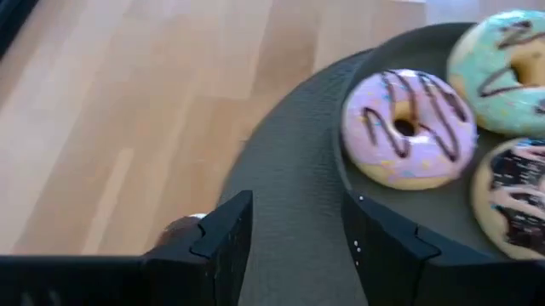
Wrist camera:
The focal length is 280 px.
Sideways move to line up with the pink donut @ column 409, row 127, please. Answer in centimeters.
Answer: 7.5 centimeters to the right
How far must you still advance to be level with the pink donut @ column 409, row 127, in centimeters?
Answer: 7.5 centimeters
